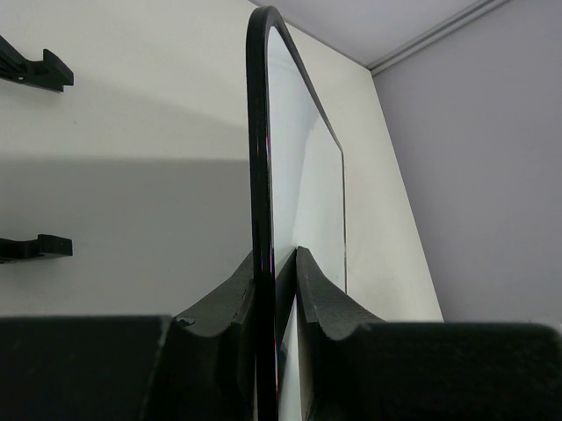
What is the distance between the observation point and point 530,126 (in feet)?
2.513

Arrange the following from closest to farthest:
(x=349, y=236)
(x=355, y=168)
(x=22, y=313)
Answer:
(x=22, y=313)
(x=349, y=236)
(x=355, y=168)

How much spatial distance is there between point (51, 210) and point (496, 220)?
2.892ft

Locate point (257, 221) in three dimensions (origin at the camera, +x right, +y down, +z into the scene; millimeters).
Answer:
(-7, 2, 101)

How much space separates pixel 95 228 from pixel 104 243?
15 mm

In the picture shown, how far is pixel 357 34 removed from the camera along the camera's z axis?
0.801 meters

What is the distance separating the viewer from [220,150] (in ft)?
1.397

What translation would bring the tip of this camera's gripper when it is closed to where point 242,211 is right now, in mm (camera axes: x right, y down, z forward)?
(-47, -22, 273)

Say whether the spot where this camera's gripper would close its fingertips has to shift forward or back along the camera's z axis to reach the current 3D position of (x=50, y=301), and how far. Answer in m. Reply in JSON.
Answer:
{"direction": "forward", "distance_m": 0.104}

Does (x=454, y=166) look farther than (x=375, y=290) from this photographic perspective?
Yes

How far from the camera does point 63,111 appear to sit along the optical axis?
298 millimetres

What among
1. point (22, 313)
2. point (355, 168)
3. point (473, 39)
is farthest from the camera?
point (473, 39)

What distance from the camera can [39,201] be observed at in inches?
10.47

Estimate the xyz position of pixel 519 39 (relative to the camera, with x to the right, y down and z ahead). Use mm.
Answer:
(536, -401, 772)

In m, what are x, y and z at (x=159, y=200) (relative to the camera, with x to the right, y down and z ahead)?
(-0.124, -0.016, 0.344)

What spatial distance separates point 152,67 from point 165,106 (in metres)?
0.048

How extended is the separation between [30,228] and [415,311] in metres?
0.690

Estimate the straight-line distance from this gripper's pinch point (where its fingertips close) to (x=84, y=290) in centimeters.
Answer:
20.4

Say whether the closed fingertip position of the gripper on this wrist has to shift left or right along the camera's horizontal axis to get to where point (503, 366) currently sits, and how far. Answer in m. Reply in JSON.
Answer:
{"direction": "right", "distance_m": 0.021}

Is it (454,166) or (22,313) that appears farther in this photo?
(454,166)

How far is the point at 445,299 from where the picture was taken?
35.13 inches

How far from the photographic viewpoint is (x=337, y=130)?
0.684 m

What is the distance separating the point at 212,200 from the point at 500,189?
726 millimetres

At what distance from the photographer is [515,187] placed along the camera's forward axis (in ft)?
2.583

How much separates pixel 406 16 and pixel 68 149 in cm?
78.1

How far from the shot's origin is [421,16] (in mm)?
793

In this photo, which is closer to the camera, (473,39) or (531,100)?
(531,100)
